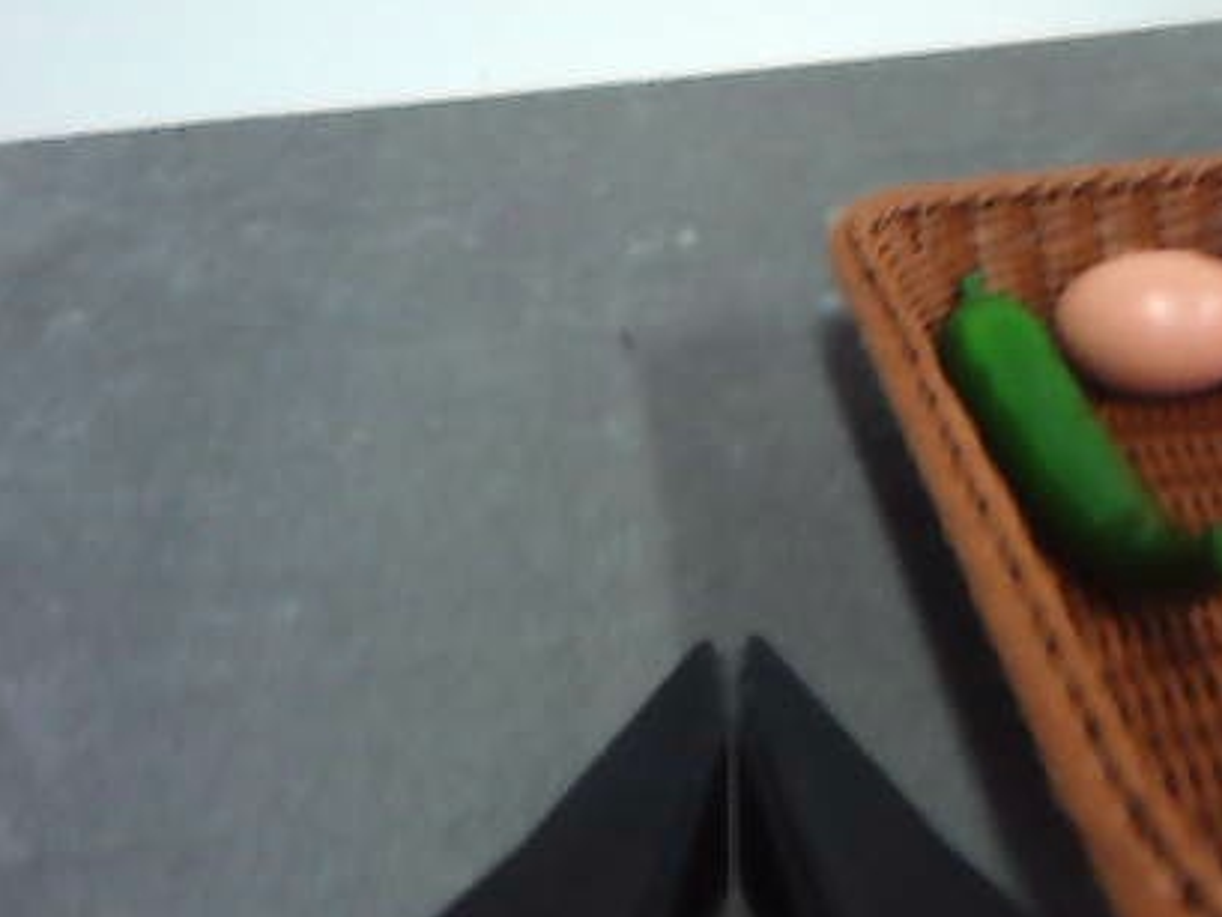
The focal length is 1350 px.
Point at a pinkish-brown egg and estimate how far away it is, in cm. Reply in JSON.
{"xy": [1151, 321], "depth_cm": 38.5}
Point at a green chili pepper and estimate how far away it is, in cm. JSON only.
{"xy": [1092, 506], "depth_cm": 32.5}
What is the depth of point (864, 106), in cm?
67.1
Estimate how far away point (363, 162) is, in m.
0.647
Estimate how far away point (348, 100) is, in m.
0.712
